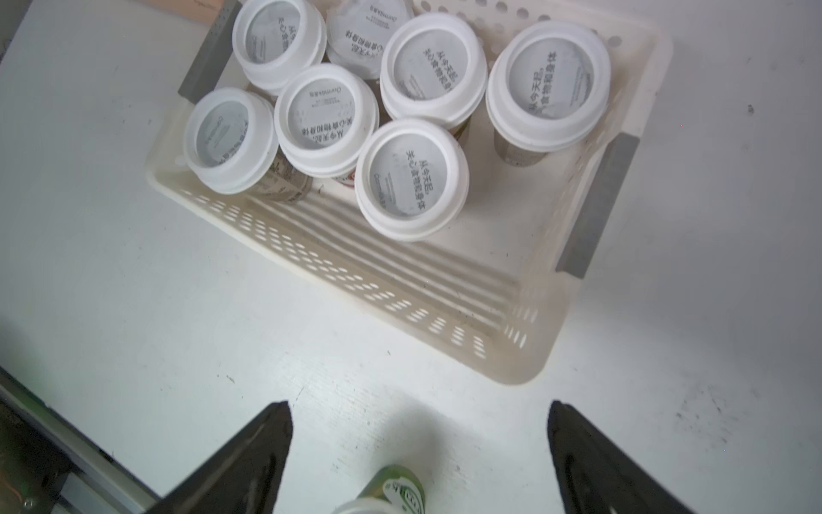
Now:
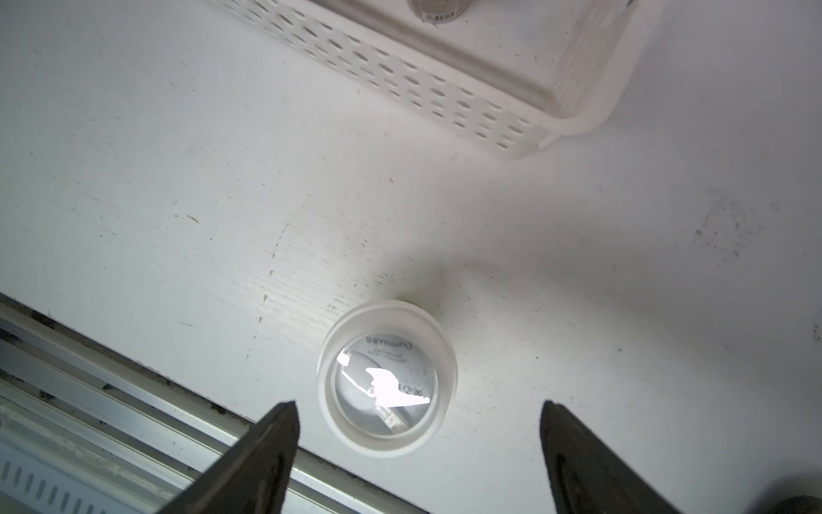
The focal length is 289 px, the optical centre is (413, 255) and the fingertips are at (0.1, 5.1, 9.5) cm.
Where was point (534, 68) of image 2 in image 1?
[506, 263]
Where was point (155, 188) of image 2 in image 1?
[205, 352]
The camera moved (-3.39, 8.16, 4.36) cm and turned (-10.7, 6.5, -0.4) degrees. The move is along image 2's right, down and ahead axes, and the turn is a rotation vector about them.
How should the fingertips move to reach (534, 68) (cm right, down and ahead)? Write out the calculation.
Same point in image 1: (506, 263)
Lens distortion: small, but non-square pixels can throw off triangulation
Depth by eye ≈ 19.8 cm
Right of the camera ≈ 8.3 cm
Down from the camera ≈ -11.9 cm
From the fingertips = (right, down, depth) - fingertips = (8.3, -11.9, 19.8) - (0.1, 5.1, 9.5) = (8.2, -17.0, 10.3) cm
Between the fingers? no
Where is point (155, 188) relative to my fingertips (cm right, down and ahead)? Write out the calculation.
Same point in image 1: (205, 352)
Lens distortion: small, but non-square pixels can throw off triangulation
Depth by eye ≈ 21.8 cm
Right of the camera ≈ -19.6 cm
Down from the camera ≈ -4.7 cm
From the fingertips = (right, down, depth) - fingertips = (-19.6, -4.7, 21.8) - (0.1, 5.1, 9.5) = (-19.7, -9.8, 12.3) cm
Between the fingers? no
